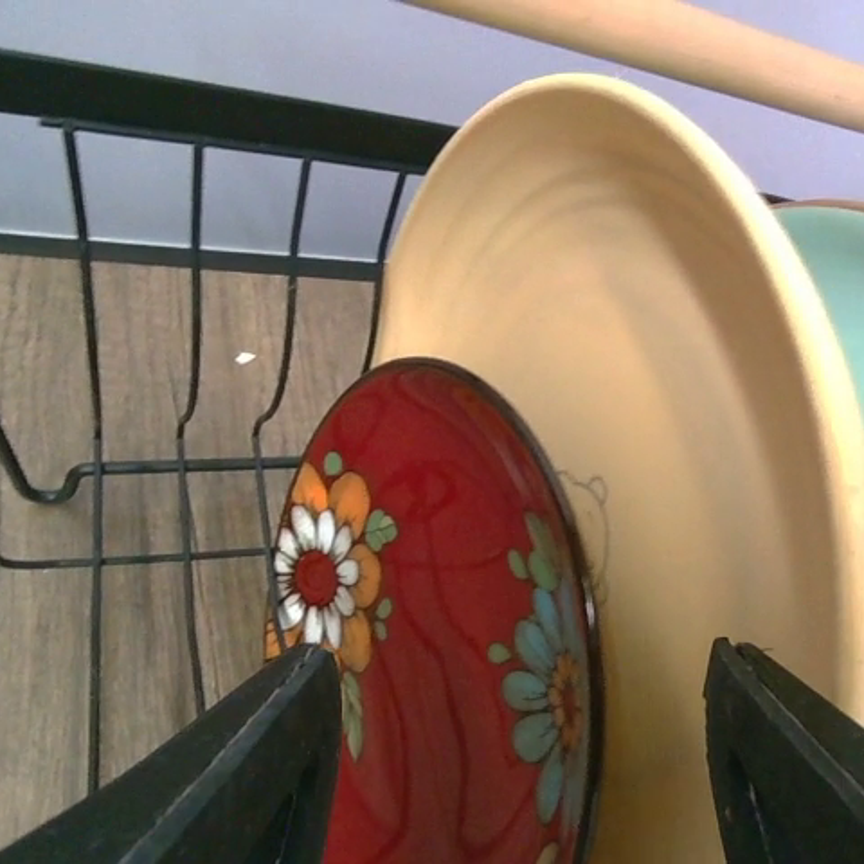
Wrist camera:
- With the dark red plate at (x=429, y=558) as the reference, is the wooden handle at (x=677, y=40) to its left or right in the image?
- Right
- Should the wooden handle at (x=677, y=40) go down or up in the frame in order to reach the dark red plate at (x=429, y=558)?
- Down
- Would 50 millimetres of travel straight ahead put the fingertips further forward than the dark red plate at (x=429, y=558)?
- Nope
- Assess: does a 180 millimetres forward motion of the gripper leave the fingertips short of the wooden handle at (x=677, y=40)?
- Nope
